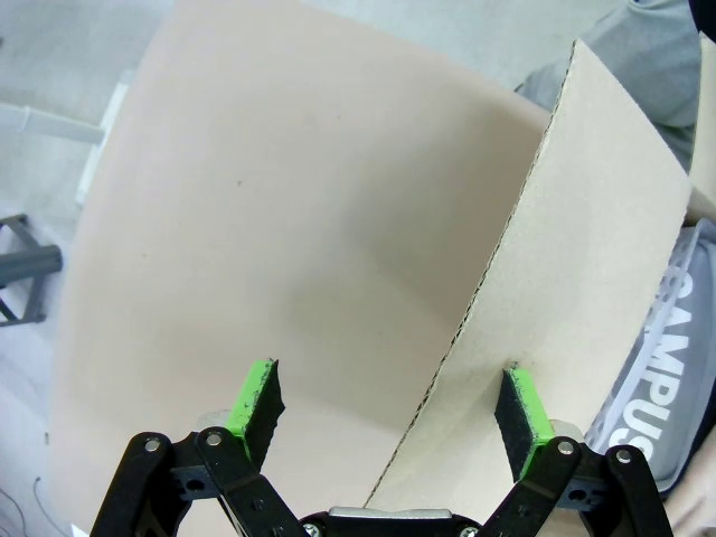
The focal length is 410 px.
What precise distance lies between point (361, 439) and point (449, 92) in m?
0.27

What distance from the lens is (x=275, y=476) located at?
310mm

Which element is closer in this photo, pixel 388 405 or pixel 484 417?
pixel 484 417

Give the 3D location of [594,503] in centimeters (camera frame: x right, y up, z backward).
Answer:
(6.5, -6.4, -8.6)

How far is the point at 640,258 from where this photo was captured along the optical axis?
0.16 m

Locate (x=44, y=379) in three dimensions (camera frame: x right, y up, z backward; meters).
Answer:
(-1.297, -0.434, -1.277)

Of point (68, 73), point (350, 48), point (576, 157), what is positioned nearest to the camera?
point (576, 157)

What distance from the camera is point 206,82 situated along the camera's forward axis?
0.27 meters

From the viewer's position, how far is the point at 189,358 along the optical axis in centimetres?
29.8

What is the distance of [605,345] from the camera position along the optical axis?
163 mm

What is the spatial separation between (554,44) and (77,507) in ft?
5.24

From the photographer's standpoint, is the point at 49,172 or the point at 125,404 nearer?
the point at 125,404

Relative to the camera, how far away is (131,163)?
0.28m

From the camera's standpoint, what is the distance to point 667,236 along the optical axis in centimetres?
16.3

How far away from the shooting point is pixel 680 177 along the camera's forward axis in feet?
0.52

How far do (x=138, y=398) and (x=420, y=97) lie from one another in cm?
33.2

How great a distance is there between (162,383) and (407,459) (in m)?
0.25
